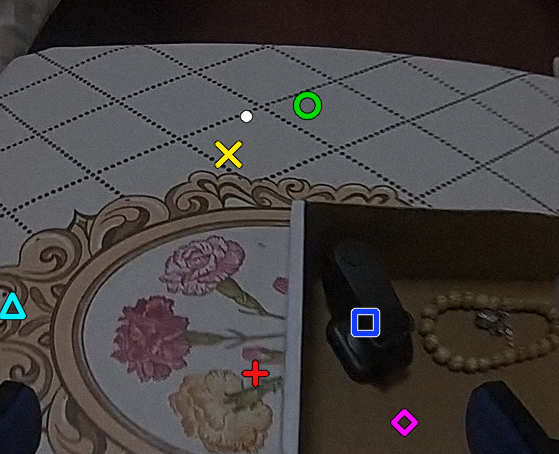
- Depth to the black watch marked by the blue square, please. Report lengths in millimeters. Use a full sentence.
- The z-distance from the camera to the black watch marked by the blue square is 237 mm.
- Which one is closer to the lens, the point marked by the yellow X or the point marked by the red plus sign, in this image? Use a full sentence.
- Comparing the point marked by the yellow X with the point marked by the red plus sign, the nearer to the camera is the point marked by the red plus sign.
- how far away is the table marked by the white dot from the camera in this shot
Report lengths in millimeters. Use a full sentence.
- The table marked by the white dot lies at roughly 358 mm from the camera.
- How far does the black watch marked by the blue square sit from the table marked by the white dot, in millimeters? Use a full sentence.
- A straight line from the table marked by the white dot to the black watch marked by the blue square would be 183 mm long.
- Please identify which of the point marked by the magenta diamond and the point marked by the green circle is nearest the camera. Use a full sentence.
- Looking at the point marked by the magenta diamond and the point marked by the green circle, the camera sits closer to the point marked by the magenta diamond.
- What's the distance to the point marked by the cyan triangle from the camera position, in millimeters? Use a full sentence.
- The point marked by the cyan triangle sits 277 mm from the camera.
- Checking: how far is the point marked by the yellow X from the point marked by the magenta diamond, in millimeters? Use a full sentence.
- The 3D distance between the point marked by the yellow X and the point marked by the magenta diamond comes to 199 mm.
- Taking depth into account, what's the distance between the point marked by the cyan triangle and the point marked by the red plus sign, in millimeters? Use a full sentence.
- A string stretched from the point marked by the cyan triangle to the point marked by the red plus sign would measure 150 mm.
